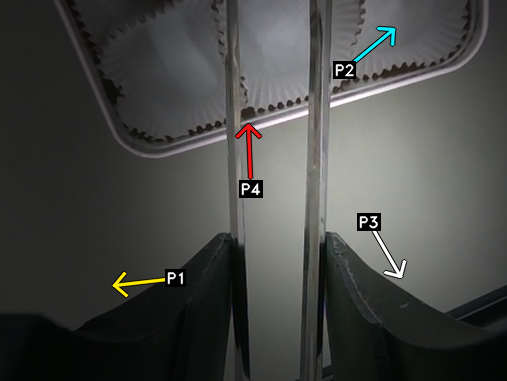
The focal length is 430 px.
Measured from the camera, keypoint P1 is thirty centimetres away.
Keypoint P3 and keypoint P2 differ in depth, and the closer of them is keypoint P2.
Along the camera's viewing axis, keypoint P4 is twenty-one centimetres out.
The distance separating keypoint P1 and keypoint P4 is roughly sixteen centimetres.
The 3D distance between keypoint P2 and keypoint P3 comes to twenty centimetres.
